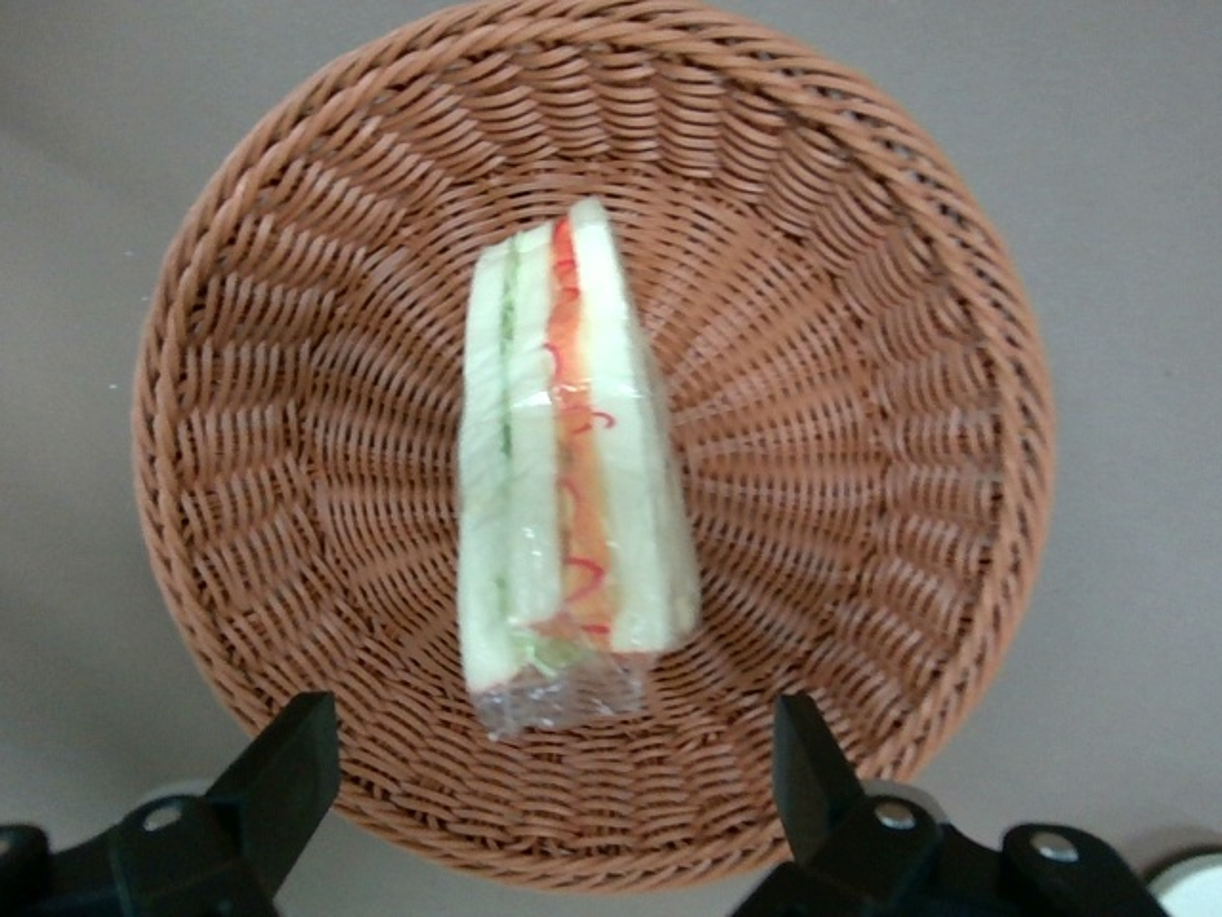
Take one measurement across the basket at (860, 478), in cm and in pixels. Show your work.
Physical size ~ 29.0 cm
Opposite edges: (134, 446), (1051, 446)
Size in pixels = 1051 - 134 = 917 px
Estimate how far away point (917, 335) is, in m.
0.238
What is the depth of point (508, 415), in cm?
19.6
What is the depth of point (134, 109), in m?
0.273
